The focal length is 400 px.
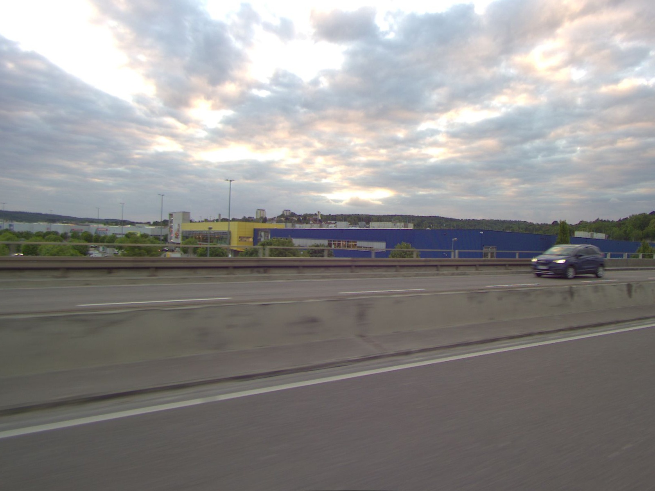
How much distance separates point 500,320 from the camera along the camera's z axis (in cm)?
746

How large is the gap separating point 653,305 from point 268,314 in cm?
1031

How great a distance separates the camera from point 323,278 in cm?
1562

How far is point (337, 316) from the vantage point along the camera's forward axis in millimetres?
5849

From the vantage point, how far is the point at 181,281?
13300 mm

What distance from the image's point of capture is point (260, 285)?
12811 millimetres

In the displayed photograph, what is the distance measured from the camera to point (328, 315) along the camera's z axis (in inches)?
231

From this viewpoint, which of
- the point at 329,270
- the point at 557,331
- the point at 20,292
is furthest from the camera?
the point at 329,270

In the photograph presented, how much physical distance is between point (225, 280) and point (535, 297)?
9.72 metres

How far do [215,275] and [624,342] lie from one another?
464 inches

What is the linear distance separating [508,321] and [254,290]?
668 cm

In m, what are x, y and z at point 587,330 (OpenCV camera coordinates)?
(4.89, 1.54, 7.26)

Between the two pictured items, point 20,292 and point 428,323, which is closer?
point 428,323

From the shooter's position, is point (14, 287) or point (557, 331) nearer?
point (557, 331)

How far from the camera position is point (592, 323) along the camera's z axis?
7757 millimetres

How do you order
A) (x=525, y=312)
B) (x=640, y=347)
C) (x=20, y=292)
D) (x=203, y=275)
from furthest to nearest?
(x=203, y=275), (x=20, y=292), (x=525, y=312), (x=640, y=347)

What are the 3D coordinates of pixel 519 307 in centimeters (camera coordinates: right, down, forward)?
(382, 119, 779)

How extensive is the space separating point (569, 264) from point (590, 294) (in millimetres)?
10851

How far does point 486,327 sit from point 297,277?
913 cm

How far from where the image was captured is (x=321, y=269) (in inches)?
642

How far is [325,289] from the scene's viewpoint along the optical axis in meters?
11.8

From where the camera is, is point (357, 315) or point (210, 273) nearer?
point (357, 315)

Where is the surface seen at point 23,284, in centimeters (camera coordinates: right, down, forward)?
(-820, 102, 1148)
